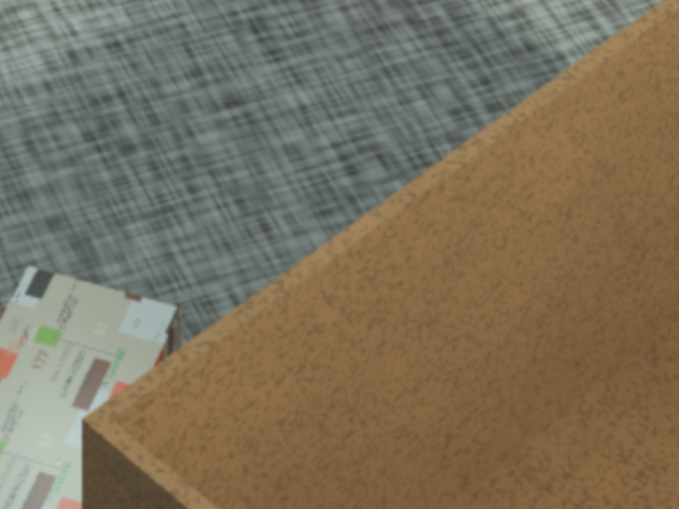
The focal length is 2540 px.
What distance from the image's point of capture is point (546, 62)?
1228 mm

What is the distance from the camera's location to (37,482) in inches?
37.04

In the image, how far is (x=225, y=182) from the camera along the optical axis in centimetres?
115.7

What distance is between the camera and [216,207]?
114.6 cm

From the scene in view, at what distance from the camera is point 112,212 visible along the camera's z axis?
113.9 cm

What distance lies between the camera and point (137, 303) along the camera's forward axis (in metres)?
1.004

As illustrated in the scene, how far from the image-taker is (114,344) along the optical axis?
989 millimetres

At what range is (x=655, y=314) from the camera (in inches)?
43.05

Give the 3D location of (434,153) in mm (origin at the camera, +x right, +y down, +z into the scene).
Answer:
(44, -47, 1180)

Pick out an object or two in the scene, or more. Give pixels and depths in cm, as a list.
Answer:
- box (26, 460): 94.8 cm

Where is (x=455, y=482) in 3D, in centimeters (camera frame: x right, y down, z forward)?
(4.7, 9.2, 102.6)
